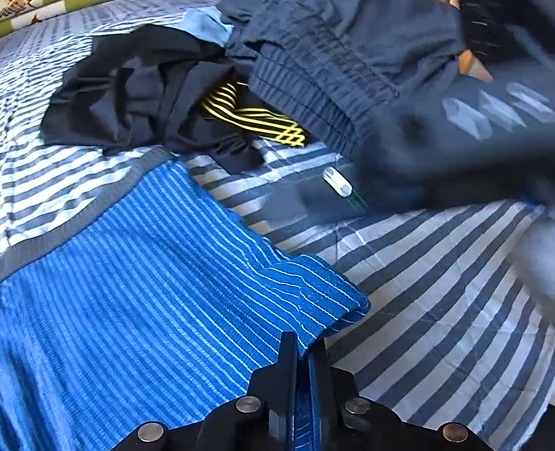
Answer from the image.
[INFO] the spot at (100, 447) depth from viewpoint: 0.095 meters
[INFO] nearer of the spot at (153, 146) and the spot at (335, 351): The spot at (335, 351)
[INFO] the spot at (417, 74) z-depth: 0.233 meters
